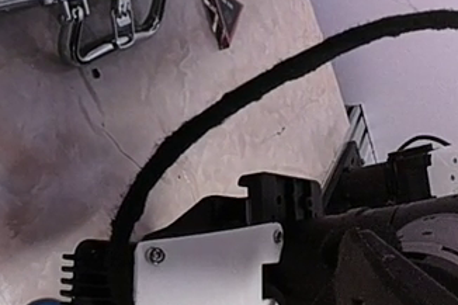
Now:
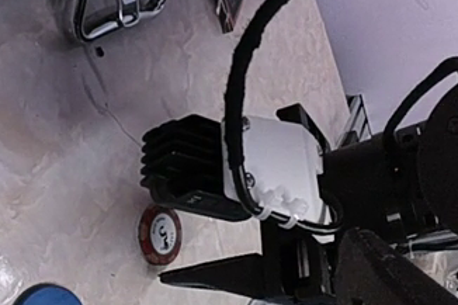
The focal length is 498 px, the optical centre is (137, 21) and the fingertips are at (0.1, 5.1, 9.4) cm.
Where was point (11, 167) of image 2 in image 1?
[10, 189]
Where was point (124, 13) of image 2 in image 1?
[119, 34]
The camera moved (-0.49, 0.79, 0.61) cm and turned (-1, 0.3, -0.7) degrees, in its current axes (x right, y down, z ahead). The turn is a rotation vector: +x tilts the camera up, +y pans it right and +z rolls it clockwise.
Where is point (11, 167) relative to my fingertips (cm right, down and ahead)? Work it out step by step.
In image 1: (10, 189)
Lens distortion: too large to triangulate
Depth ≈ 22.0 cm
Right of the camera ≈ -5.8 cm
Down from the camera ≈ 6.8 cm
From the fingertips = (right, down, depth) - fingertips = (-5.8, 6.8, 22.0) - (0.1, 5.1, 9.4) = (-5.9, 1.7, 12.6) cm
Would the fingertips close on that exact spot? no
